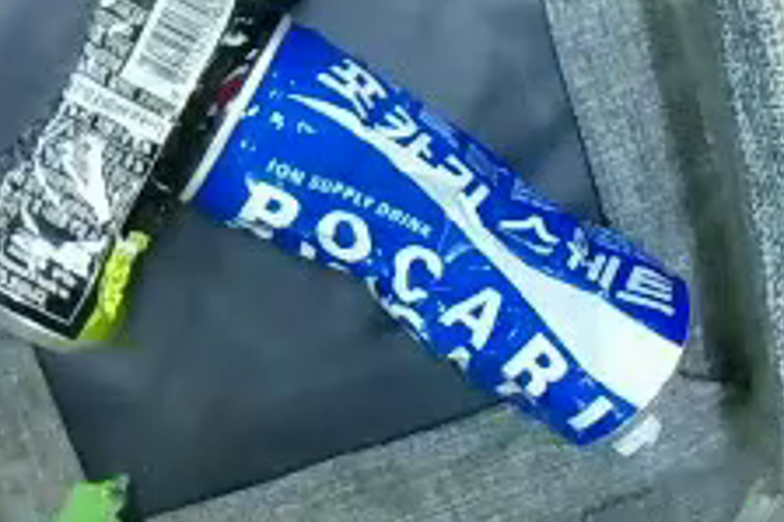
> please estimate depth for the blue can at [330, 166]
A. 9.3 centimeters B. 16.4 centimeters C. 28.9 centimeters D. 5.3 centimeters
C. 28.9 centimeters
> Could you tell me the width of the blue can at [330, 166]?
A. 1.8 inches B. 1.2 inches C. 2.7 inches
A. 1.8 inches
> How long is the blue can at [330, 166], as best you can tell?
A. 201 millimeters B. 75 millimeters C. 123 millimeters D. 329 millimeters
C. 123 millimeters
